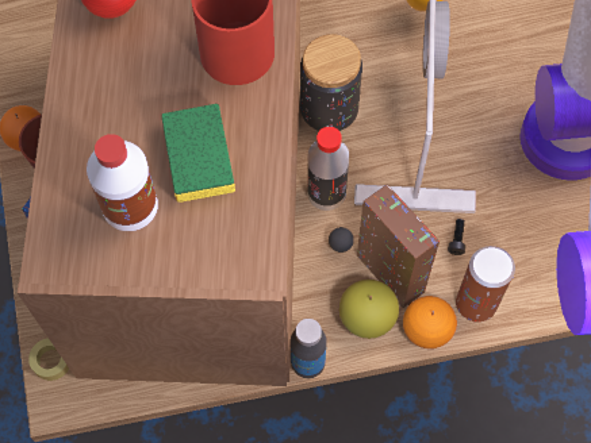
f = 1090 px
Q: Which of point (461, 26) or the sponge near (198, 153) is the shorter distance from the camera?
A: sponge near (198, 153)
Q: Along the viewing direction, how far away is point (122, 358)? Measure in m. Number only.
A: 1.30
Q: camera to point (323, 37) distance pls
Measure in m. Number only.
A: 1.44
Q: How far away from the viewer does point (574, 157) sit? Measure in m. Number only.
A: 1.47
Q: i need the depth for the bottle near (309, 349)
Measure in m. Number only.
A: 1.29
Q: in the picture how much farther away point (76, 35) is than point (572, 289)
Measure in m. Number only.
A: 0.19
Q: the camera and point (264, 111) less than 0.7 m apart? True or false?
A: False.
